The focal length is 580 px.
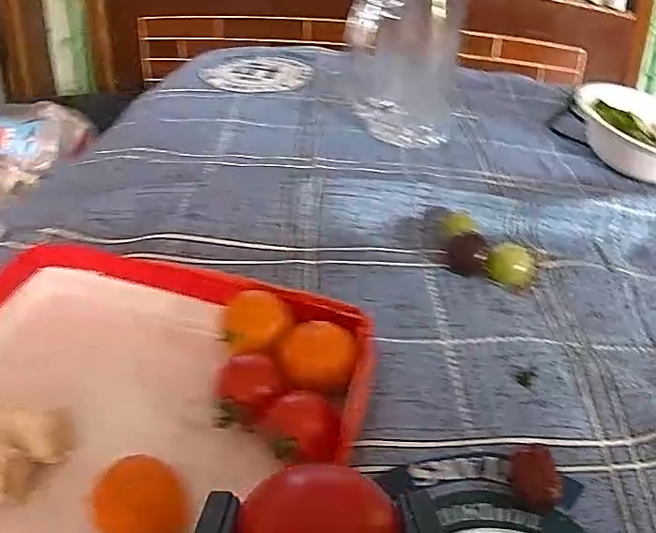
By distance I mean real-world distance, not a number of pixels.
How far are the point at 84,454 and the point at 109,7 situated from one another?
127.6cm

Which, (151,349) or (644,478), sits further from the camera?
(151,349)

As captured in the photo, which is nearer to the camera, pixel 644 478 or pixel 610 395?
pixel 644 478

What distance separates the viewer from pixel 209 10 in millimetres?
1169

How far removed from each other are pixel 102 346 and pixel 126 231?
10.3 cm

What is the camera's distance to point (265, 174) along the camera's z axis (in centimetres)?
45.5

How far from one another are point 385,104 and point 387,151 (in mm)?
43

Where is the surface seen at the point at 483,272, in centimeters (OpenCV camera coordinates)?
(9.7, 0.2, 35.3)

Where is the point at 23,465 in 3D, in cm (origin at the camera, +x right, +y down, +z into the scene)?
(-12.4, 7.7, 20.0)

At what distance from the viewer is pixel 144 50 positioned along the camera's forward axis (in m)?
1.26

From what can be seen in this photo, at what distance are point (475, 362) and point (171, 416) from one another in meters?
0.16

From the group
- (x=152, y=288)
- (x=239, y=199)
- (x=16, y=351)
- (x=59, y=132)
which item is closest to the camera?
(x=16, y=351)

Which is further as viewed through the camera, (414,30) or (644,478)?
(414,30)

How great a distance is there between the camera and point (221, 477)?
0.724 ft

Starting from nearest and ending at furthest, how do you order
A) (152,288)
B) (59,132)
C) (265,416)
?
(265,416) → (152,288) → (59,132)

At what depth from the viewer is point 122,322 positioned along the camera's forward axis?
0.29 metres

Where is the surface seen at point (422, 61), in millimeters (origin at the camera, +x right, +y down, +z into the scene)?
(82, -181, 480)

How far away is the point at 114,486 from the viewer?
0.595 feet

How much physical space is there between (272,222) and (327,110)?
0.791 feet

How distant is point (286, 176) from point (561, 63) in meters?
0.96

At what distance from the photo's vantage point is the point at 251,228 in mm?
369

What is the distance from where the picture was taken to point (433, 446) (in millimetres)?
245

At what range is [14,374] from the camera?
0.833ft
